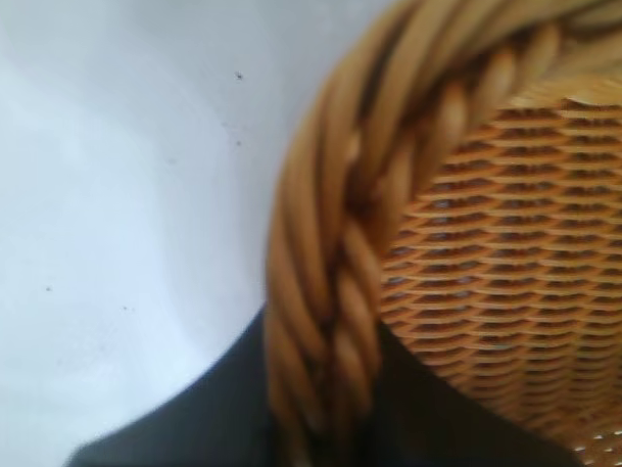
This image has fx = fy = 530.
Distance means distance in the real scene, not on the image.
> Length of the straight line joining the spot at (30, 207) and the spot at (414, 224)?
0.108 m
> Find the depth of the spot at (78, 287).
0.161 m
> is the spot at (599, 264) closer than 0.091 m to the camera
no
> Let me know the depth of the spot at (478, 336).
0.176 m
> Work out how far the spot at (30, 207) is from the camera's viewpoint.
0.148 m
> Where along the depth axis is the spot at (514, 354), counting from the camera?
0.183 m
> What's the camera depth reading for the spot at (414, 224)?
0.153 m
